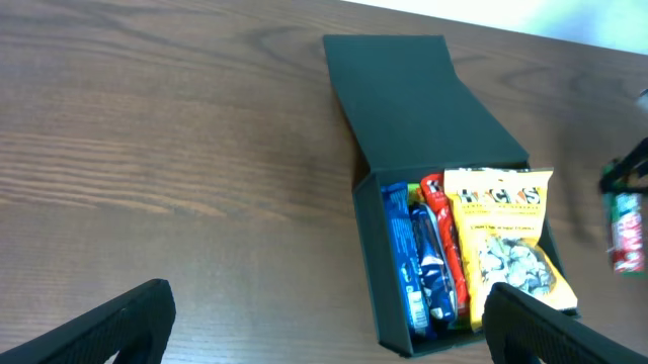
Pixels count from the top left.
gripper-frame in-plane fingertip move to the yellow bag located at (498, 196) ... Right by 19.1 centimetres, down by 10.1 centimetres
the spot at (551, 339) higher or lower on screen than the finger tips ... Lower
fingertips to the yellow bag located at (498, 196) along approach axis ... 24.9 centimetres
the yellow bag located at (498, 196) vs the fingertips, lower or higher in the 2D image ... Higher
